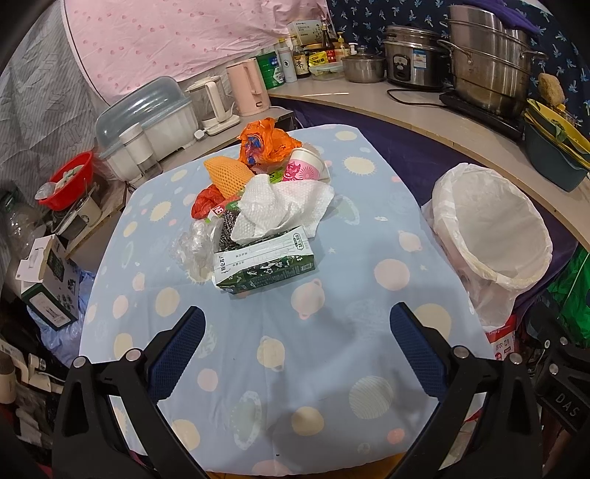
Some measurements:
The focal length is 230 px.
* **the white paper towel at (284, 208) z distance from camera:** 298 mm.
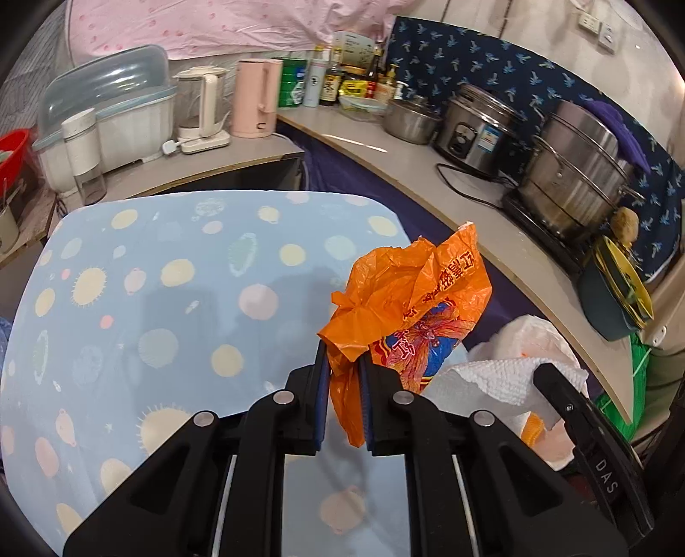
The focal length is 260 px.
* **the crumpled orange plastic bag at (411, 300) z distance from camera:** 137 mm.
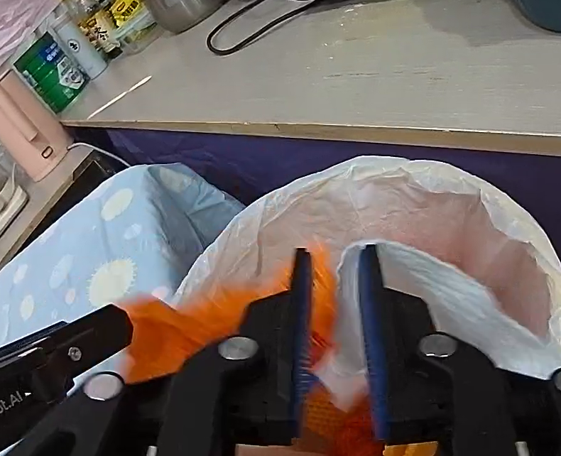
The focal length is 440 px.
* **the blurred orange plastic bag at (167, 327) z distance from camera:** 187 mm.
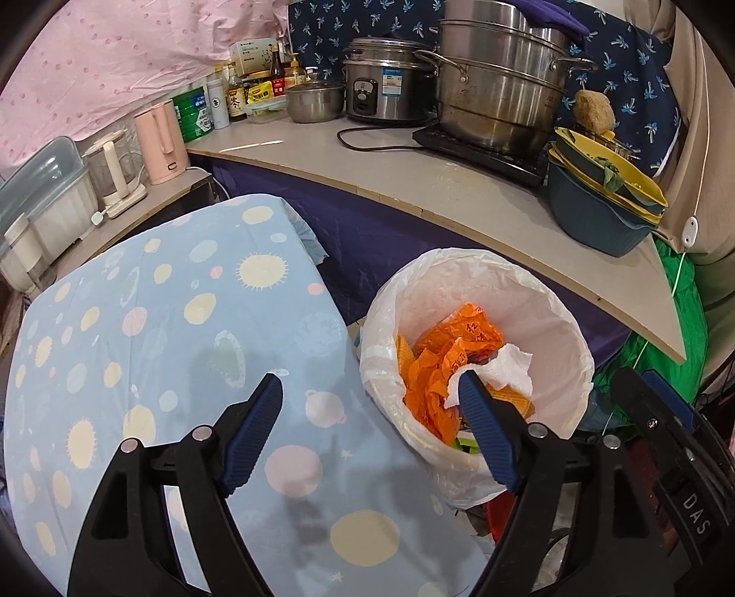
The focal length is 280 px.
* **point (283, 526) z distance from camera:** 162 mm.
